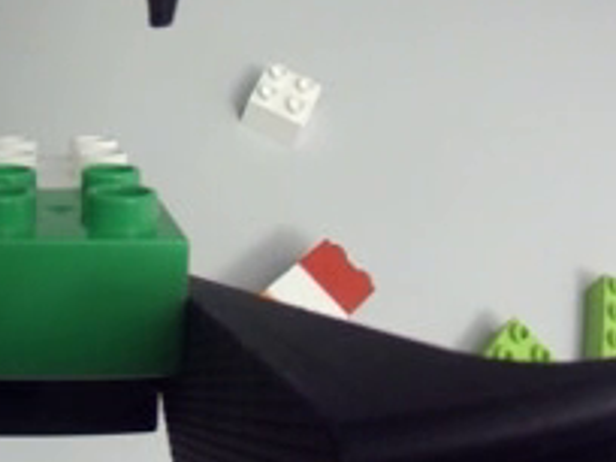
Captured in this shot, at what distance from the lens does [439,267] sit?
1.145 feet

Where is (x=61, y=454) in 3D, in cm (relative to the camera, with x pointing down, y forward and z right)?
(9.0, 24.7, -8.9)

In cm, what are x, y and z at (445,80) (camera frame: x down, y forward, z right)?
(-8.9, 42.1, 8.9)

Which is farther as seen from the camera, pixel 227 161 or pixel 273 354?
pixel 227 161

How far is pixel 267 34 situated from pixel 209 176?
112 mm

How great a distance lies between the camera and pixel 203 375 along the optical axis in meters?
0.08

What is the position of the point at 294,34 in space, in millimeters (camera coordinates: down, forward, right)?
(-116, 402, -6)

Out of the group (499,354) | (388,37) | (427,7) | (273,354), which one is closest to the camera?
(273,354)

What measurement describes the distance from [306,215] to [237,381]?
0.27 meters

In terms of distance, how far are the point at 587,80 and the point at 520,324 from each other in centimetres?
23.9

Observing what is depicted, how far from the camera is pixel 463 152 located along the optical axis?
0.40 meters

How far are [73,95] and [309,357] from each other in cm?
30.4

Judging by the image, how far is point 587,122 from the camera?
17.62 inches

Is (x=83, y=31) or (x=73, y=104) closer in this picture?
(x=73, y=104)

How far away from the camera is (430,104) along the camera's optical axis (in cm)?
40.6

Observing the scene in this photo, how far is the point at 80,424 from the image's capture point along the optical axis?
0.10m

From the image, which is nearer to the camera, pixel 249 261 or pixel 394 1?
pixel 249 261

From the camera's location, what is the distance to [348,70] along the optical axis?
15.71 inches

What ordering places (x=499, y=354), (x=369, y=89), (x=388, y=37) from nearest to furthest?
(x=499, y=354)
(x=369, y=89)
(x=388, y=37)

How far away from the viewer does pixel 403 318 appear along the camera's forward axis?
0.33 m

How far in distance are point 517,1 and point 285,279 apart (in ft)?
1.10

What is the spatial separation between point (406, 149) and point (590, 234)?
130mm

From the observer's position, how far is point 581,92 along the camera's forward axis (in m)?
0.46
